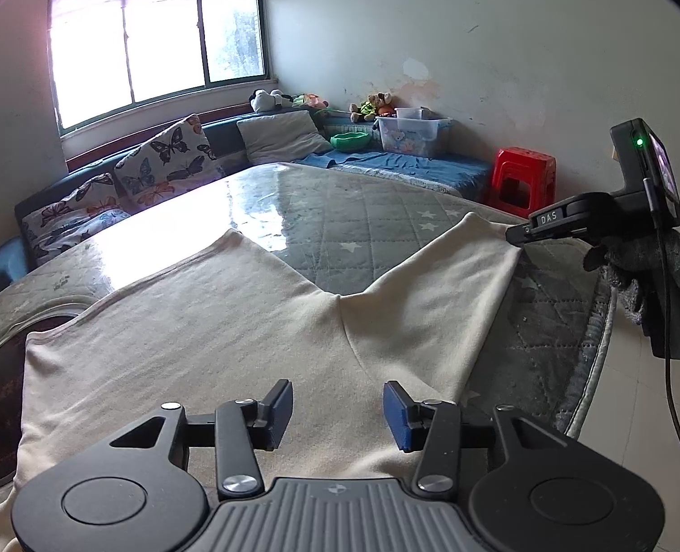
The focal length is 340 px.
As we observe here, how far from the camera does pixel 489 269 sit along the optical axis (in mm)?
281

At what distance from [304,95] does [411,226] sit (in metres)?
2.587

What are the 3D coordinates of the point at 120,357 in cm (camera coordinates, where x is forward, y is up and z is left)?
(21.2, -5.9, 17.2)

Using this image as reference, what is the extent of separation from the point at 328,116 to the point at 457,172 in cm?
128.6

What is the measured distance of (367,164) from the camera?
1.799m

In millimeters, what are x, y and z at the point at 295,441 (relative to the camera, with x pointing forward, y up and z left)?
(153, -83, 23)

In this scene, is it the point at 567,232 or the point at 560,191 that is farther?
the point at 560,191

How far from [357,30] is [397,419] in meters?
2.619

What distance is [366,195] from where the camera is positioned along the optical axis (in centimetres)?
47.2

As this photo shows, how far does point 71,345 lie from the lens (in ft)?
0.748

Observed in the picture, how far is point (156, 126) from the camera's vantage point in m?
2.141

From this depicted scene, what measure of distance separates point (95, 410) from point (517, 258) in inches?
14.85

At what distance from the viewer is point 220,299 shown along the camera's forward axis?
0.266 m

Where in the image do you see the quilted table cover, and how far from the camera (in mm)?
(337, 215), 413 mm

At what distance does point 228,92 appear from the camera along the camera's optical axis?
2.520 m

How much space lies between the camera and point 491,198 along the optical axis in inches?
63.25

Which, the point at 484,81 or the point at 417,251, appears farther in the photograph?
the point at 484,81

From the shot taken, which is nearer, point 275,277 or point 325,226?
point 275,277
